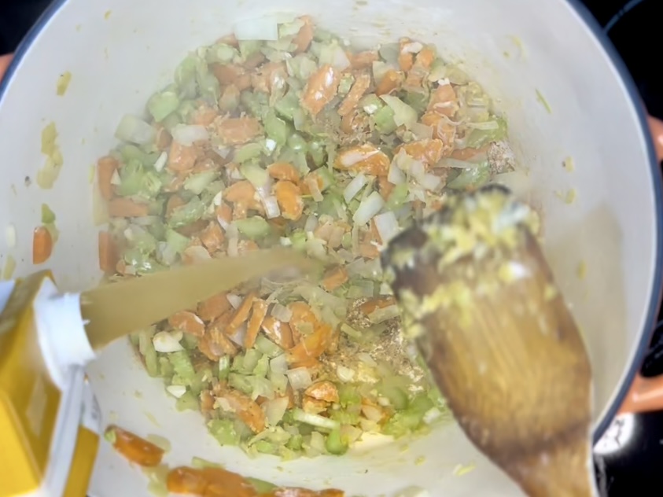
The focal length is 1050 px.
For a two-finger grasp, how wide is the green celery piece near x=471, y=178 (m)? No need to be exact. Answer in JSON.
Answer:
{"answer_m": 0.01}
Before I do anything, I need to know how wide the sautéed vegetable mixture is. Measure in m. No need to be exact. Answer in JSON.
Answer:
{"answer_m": 0.21}
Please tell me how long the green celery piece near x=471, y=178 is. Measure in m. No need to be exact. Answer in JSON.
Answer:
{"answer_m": 0.02}
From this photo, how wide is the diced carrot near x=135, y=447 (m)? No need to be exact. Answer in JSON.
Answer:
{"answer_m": 0.01}
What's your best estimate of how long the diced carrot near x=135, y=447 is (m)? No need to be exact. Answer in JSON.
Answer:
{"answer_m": 0.03}
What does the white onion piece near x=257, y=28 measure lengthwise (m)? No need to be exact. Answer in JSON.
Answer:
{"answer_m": 0.02}
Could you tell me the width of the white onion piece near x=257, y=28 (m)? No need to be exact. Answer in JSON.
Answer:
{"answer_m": 0.01}
